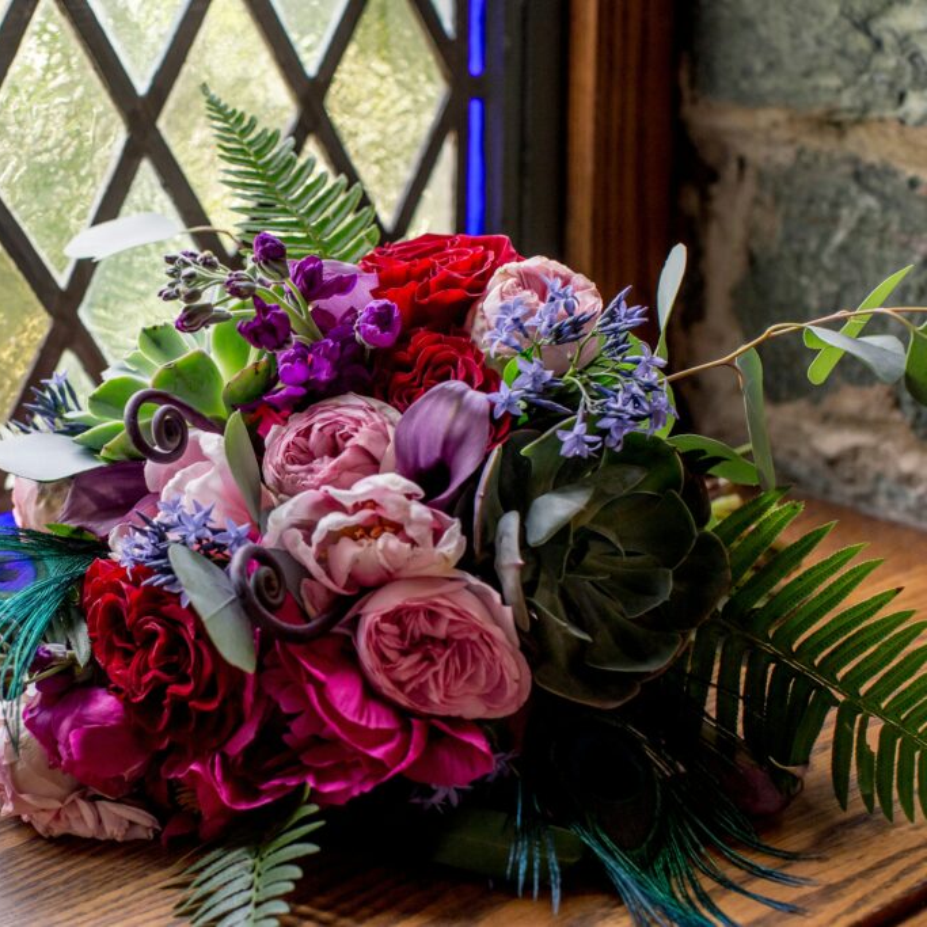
* **width across the dark green succulent near (600,561) (centimeters):** 9.9
* **the deep pink rose near (361,726) measured length (centimeters):** 8.8
* **the deep pink rose near (361,726)–the dark green succulent near (600,561) distance (centimeters):** 11.1
